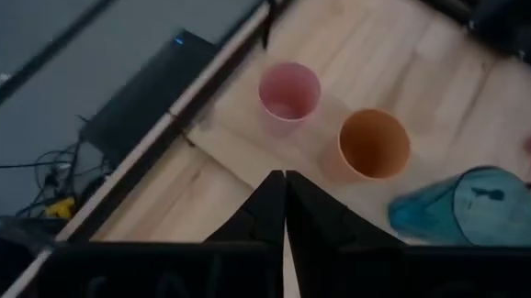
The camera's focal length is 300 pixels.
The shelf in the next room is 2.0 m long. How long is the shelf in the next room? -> The shelf in the next room is 2.0 m long.
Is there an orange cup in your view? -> Yes, there is an orange cup in view.
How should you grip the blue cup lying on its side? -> Gently, around its sides.
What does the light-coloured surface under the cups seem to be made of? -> It seems to be made of wood.
